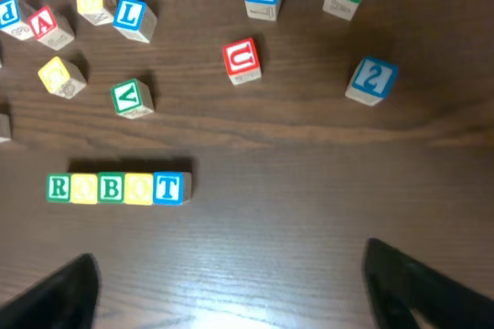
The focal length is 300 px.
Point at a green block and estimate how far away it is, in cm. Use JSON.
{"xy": [58, 179], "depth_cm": 31.0}
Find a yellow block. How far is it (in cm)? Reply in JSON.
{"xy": [137, 181], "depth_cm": 29.2}
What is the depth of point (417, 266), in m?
0.073
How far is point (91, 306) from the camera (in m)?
0.091
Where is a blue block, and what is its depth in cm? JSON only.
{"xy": [167, 182], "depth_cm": 28.6}
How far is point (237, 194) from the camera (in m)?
0.303
